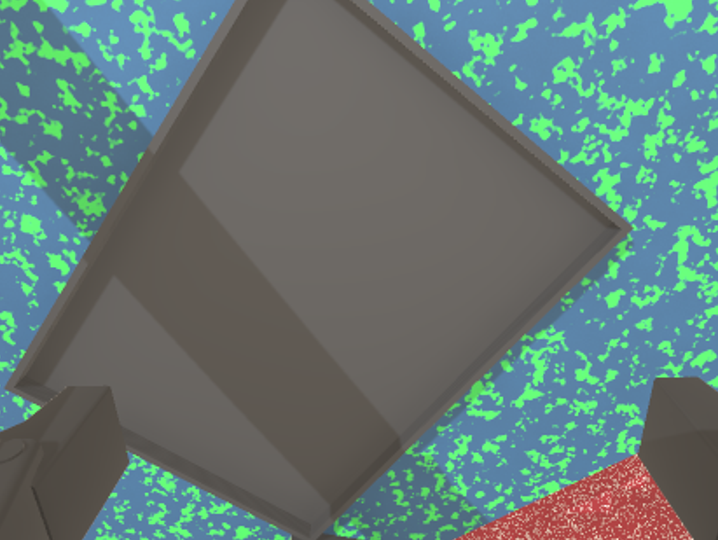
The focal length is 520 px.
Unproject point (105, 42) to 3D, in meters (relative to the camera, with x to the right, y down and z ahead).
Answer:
(-0.091, -0.082, 0.189)

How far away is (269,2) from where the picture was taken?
179 mm

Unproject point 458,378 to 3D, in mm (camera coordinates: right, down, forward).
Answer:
(46, 50, 242)

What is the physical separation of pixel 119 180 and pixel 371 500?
0.661ft

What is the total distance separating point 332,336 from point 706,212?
16.6 cm

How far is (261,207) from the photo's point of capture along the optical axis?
0.210 metres

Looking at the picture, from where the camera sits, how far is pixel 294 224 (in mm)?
213

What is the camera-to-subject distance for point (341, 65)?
7.37 inches

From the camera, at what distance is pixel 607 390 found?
24.9cm

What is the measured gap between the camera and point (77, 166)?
208 mm

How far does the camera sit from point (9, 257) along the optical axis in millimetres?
225

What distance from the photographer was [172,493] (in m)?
0.280

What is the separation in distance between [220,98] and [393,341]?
124 mm
